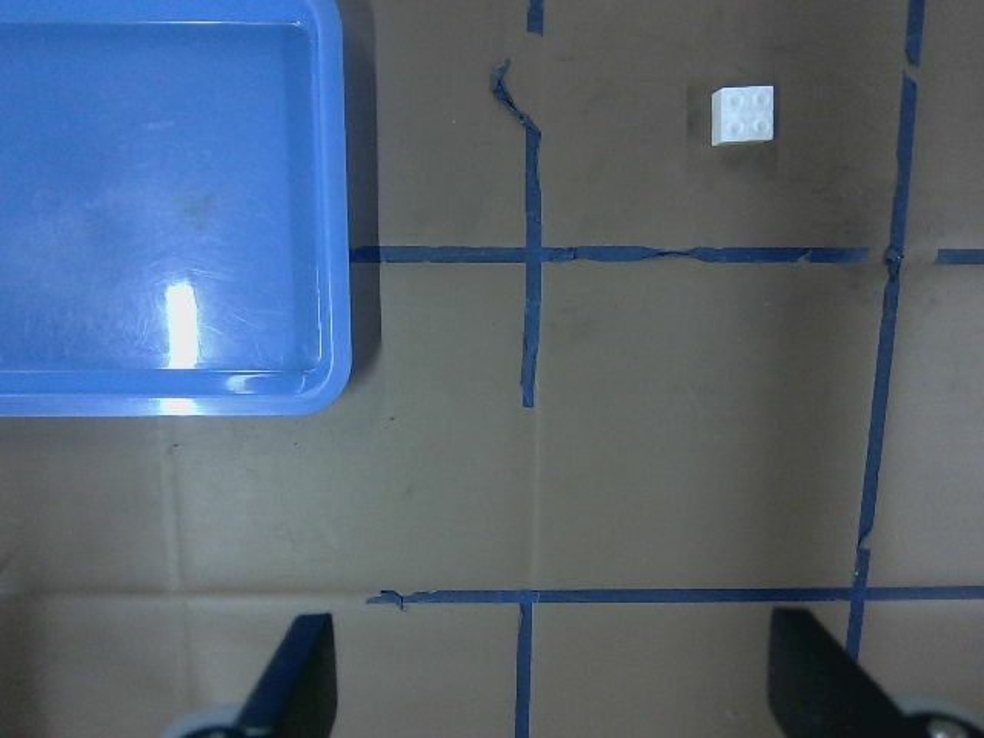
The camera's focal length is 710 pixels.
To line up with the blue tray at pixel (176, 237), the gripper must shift left.
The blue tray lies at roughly 45.8 cm from the camera.
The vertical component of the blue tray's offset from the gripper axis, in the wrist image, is 11.5 cm up.
